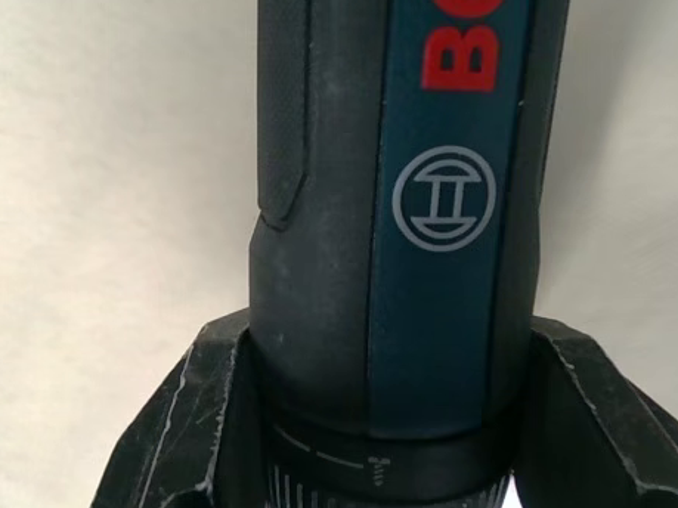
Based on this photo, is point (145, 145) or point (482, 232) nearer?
point (482, 232)

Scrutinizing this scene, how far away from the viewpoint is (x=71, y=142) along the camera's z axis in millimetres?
98

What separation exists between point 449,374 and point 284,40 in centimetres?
4.2

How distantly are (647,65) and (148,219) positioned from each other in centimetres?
8.2

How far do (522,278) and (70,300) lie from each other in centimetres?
8.2

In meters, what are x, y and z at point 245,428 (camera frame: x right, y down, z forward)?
(-0.012, 0.022, 0.073)

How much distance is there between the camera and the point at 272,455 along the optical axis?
79mm

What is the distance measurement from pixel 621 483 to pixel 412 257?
3.2 cm

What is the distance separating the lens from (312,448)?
74 mm

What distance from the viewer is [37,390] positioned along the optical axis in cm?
11.6

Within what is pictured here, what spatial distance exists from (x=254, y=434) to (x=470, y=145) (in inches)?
1.86

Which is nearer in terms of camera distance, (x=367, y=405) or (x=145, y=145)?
(x=367, y=405)

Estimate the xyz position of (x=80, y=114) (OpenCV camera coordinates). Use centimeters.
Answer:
(-4.3, -2.3, 9.6)

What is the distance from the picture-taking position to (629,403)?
66 millimetres

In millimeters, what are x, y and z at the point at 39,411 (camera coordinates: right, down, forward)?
(-61, 32, 117)

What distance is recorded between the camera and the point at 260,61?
6.8 centimetres

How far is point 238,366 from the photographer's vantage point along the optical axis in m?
0.07

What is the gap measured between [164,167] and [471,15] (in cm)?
5.6

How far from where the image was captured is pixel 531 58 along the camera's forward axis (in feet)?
0.20

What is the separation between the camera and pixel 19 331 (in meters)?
0.11
